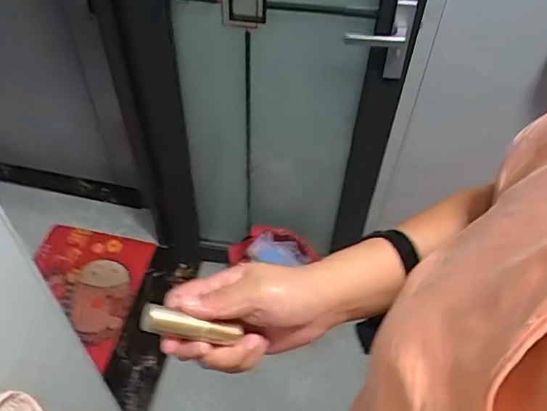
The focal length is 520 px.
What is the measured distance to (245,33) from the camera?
1180mm

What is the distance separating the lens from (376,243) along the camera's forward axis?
46.1cm

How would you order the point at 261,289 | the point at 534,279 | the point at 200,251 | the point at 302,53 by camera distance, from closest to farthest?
1. the point at 534,279
2. the point at 261,289
3. the point at 302,53
4. the point at 200,251

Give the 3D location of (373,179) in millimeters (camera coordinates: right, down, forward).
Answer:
(295, -76, 1527)

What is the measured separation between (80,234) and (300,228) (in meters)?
0.821

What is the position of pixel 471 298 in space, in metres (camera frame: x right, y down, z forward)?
(0.118, 0.055, 0.308)

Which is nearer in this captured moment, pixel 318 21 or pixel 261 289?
pixel 261 289

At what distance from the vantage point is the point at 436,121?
145.3cm

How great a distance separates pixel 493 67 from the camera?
140.7 cm

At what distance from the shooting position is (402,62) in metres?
1.140

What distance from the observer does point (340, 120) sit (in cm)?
160.0

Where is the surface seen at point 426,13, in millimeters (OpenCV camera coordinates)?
(323, -403, 1085)

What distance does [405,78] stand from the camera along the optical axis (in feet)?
3.970

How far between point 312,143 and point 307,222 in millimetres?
403

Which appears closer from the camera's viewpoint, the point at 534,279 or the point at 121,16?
the point at 534,279

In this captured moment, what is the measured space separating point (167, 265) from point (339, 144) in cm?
73.7

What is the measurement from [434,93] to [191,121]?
2.243 ft

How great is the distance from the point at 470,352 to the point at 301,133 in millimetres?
1390

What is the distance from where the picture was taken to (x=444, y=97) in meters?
1.395

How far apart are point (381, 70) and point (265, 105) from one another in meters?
0.448

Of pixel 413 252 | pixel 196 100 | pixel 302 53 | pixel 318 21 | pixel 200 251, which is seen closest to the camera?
pixel 413 252

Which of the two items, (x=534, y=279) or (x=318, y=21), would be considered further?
(x=318, y=21)

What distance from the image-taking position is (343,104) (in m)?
1.511
